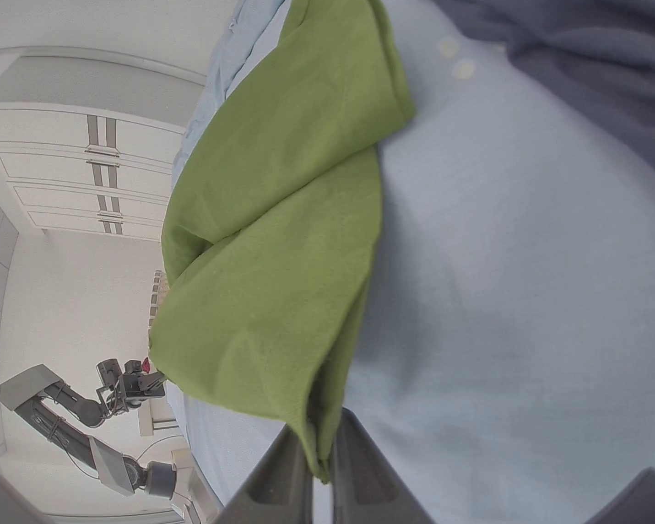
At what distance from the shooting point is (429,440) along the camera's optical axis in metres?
0.065

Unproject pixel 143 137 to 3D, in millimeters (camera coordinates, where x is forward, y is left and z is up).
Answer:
(1102, 1076, 777)

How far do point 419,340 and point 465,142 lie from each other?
0.073m

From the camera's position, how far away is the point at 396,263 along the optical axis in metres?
0.090

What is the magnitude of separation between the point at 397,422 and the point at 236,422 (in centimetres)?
19.3

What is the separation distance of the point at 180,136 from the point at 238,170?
1512mm

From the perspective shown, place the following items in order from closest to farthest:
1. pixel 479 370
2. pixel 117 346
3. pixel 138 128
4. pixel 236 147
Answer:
pixel 479 370, pixel 236 147, pixel 138 128, pixel 117 346

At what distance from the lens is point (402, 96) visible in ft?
0.284

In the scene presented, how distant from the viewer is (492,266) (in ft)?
0.208

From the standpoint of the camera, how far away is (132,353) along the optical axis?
7.291 feet

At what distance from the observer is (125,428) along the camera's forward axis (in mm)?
1887

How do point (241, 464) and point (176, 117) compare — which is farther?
point (176, 117)

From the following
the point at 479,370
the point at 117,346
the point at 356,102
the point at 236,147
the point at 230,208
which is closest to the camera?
the point at 479,370

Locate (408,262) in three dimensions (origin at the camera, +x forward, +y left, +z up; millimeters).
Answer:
(86, -30, 0)

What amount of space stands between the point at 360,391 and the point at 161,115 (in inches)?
64.71

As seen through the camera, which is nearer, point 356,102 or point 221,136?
point 356,102

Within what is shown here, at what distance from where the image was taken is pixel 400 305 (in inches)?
3.38

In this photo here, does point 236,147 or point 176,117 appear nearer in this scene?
point 236,147

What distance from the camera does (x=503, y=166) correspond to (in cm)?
6.4

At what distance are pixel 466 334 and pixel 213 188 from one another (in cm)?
16.2

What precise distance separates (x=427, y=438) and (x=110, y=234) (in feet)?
9.339

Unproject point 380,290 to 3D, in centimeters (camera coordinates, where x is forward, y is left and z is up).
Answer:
(9.4, -2.1, -1.1)

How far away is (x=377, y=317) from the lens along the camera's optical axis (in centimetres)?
9.3
